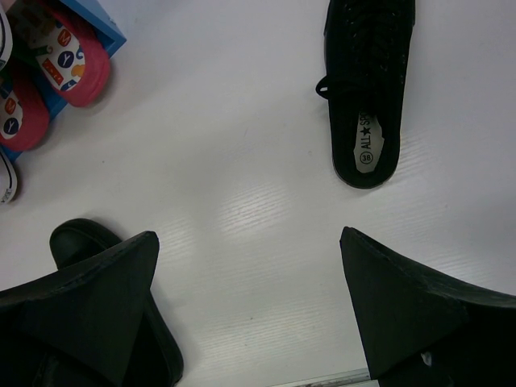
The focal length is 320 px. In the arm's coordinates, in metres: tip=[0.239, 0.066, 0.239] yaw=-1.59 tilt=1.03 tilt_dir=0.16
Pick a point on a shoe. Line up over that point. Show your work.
Shoe: at (368, 32)
Where the gripper would land: (313, 235)
Gap right in the image ≈ 0.067 m
Gap up in the image ≈ 0.187 m
Image right, in the arm's axes = (cos(yaw), sin(yaw)) = (cos(-1.59), sin(-1.59)) = (-0.019, -1.000)
Image up, in the arm's axes = (-sin(yaw), cos(yaw)) = (1.000, -0.019)
Move = gap right × image right + gap up × image up = 0.067 × (-0.019, -1.000) + 0.187 × (1.000, -0.019) = (0.186, -0.071) m
Goal = tip + move = (0.239, 0.066) + (0.186, -0.071) = (0.425, -0.005) m
Length of the move = √(0.186² + (-0.071)²) = 0.199 m
Lined up before the move (within 0.02 m)? 0.199 ≥ 0.02, so no
